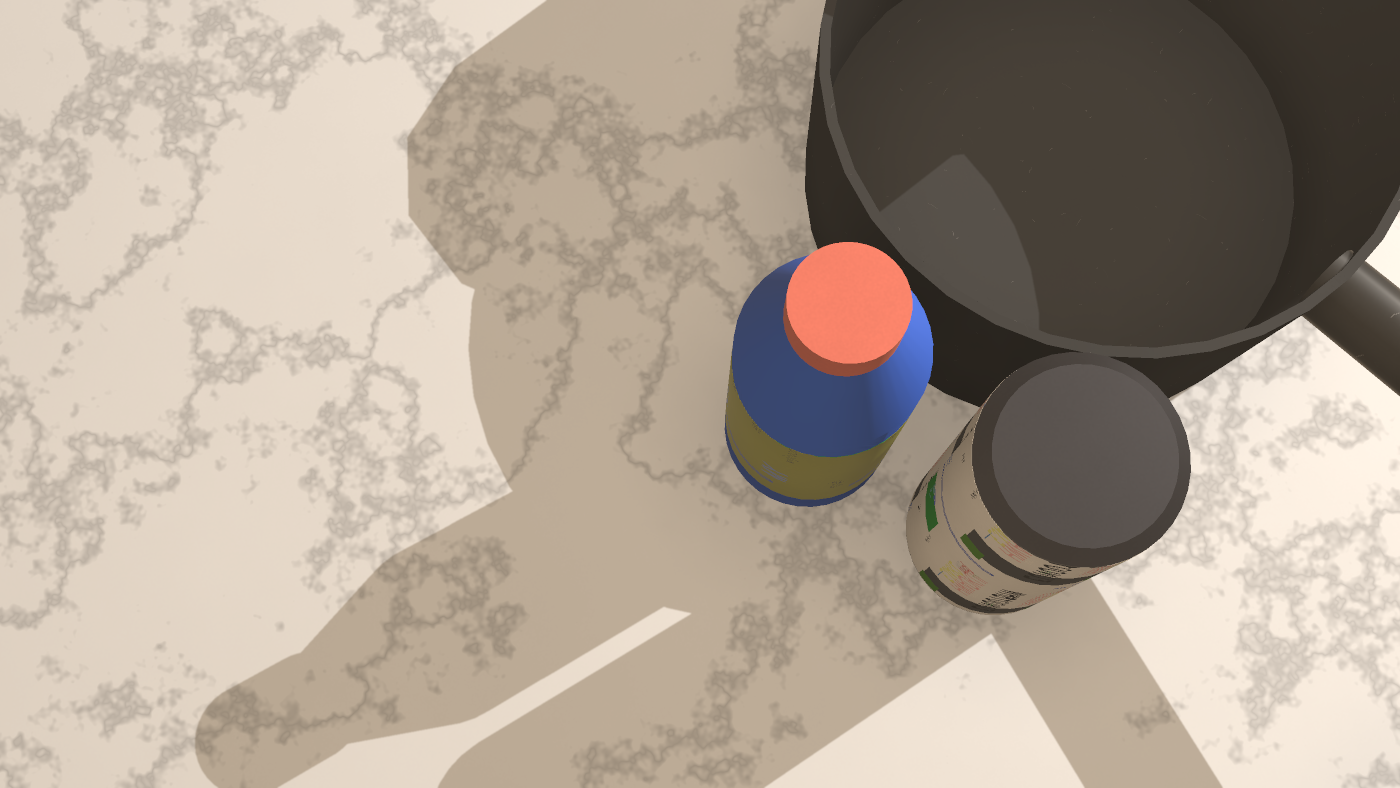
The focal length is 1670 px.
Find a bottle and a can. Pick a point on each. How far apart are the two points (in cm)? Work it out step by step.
Bottle: pixel (824, 373), depth ≈ 41.1 cm
Can: pixel (1049, 484), depth ≈ 40.0 cm
Offset across the image ≈ 5.9 cm
Depth offset = 41.1 - 40.0 = 1.1 cm
Distance = √(offset across the image² + depth offset²) = √(5.9² + 1.1²) = 6.0 cm
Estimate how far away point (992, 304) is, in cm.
54.4
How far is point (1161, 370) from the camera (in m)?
0.467
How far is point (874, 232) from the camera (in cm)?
46.1
